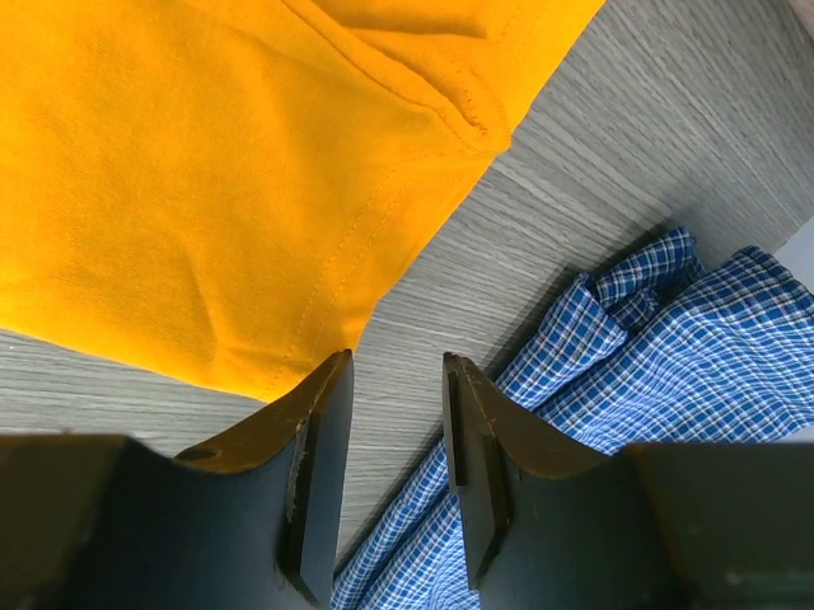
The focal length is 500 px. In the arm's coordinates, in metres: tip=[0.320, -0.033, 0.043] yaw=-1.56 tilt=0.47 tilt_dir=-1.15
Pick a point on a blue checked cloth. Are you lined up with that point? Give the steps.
Blue checked cloth: at (654, 350)
Spot straight below the gripper: (370, 316)
Error right in the picture ≈ 0.103 m
Error up in the picture ≈ -0.027 m
Picture right, in the arm's axes = (cos(yaw), sin(yaw)) = (cos(-1.56), sin(-1.56)) = (0.011, -1.000)
Picture up, in the arm's axes = (-sin(yaw), cos(yaw)) = (1.000, 0.011)
Move = error right · picture right + error up · picture up = 0.103 · (0.011, -1.000) + (-0.027) · (1.000, 0.011) = (-0.026, -0.103) m
Target = tip + move = (0.320, -0.033) + (-0.026, -0.103) = (0.294, -0.136) m
Distance to move = √((-0.026)² + (-0.103)²) = 0.106 m
Lined up (within 0.02 m)? 0.106 ≥ 0.02, so no
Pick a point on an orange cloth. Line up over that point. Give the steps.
Orange cloth: at (230, 170)
Spot straight below the gripper: (370, 316)
Error right in the picture ≈ -0.032 m
Error up in the picture ≈ 0.056 m
Picture right, in the arm's axes = (cos(yaw), sin(yaw)) = (cos(-1.56), sin(-1.56)) = (0.011, -1.000)
Picture up, in the arm's axes = (-sin(yaw), cos(yaw)) = (1.000, 0.011)
Move = error right · picture right + error up · picture up = -0.032 · (0.011, -1.000) + 0.056 · (1.000, 0.011) = (0.056, 0.033) m
Target = tip + move = (0.320, -0.033) + (0.056, 0.033) = (0.376, 0.000) m
Distance to move = √(0.056² + 0.033²) = 0.065 m
Lined up before moving (within 0.02 m)? 0.065 ≥ 0.02, so no
